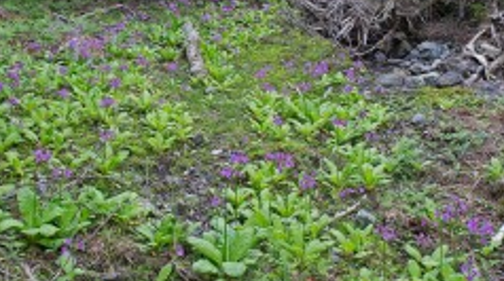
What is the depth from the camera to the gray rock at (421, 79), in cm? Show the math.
Edges: (406, 78), (440, 78)
Real size across the view: about 39.5 cm
Apparent size = 440 - 406 = 34 px
Focal length: about 630 px
Depth = focal length * real size / apparent size = 630 * 39.5 / 34 = 731.9 cm
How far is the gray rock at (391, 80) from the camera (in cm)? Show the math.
Edges: (375, 80), (407, 79)
Real size across the view: about 35.2 cm
Apparent size = sqrt((407 - 375)^2 + (80 - 79)^2) = 32 px
Depth = focal length * real size / apparent size = 630 * 35.2 / 32 = 693.0 cm
